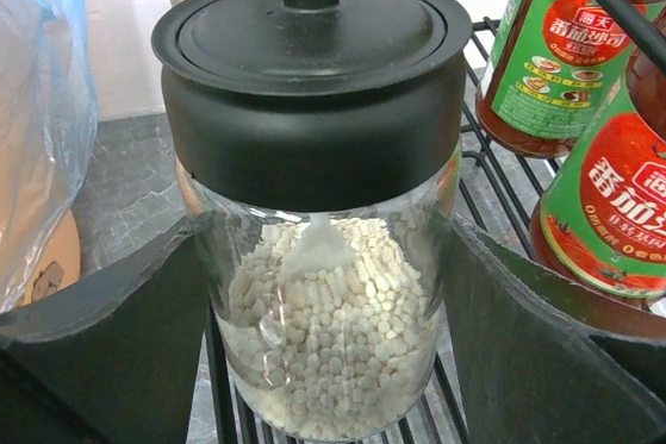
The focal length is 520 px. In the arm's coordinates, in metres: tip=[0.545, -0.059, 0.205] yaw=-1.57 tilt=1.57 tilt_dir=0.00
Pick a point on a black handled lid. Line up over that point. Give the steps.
Black handled lid: pixel (310, 54)
Spot straight below the gripper: (326, 221)
Error right in the picture ≈ -0.004 m
Error up in the picture ≈ -0.009 m, ignoring height (the point only appears above the landing spot because of the viewpoint)
Picture right, in the arm's axes = (cos(yaw), sin(yaw)) = (cos(-1.57), sin(-1.57)) = (0.001, -1.000)
Picture up, in the arm's axes = (-sin(yaw), cos(yaw)) = (1.000, 0.001)
Move = error right × picture right + error up × picture up = -0.004 × (0.001, -1.000) + (-0.009) × (1.000, 0.001) = (-0.009, 0.004) m
New position = tip + move = (0.545, -0.059) + (-0.009, 0.004) = (0.536, -0.055) m
Length of the move = √((-0.009)² + 0.004²) = 0.010 m
Lined up already (within 0.02 m)? 0.010 < 0.02, so yes
